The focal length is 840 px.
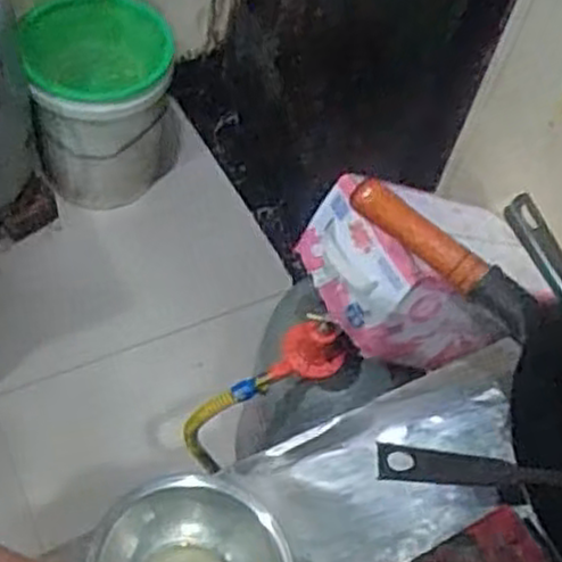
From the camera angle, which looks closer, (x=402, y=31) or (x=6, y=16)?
(x=6, y=16)

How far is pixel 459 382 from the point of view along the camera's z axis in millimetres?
799

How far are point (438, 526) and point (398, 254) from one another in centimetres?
29.8

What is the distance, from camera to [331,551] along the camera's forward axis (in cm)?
70.0

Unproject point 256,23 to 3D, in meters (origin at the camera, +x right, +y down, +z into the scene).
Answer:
(-0.058, -0.574, 1.880)

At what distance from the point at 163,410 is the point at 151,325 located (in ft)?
0.64

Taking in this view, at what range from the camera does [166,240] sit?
187.7cm

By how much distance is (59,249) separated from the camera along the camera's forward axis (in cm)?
182.7

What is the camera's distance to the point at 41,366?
1.61 metres

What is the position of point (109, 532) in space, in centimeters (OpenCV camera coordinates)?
(-13.4, 19.7, 64.1)

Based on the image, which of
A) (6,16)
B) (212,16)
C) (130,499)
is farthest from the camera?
(212,16)

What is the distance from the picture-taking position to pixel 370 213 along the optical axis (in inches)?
30.14

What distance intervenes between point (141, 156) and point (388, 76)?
0.53 meters

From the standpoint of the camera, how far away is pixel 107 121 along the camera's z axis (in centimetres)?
160.9

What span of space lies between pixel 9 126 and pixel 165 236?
1.795 ft

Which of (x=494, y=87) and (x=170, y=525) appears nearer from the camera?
(x=170, y=525)

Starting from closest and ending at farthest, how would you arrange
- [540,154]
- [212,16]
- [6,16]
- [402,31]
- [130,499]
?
1. [130,499]
2. [540,154]
3. [6,16]
4. [402,31]
5. [212,16]

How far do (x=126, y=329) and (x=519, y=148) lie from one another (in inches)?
37.23

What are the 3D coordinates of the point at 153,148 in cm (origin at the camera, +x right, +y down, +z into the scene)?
(-26.6, -27.4, 171.9)

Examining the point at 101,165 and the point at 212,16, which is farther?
the point at 212,16

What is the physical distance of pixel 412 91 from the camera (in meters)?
1.70

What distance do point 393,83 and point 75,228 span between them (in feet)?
2.45

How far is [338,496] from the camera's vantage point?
72.7 cm
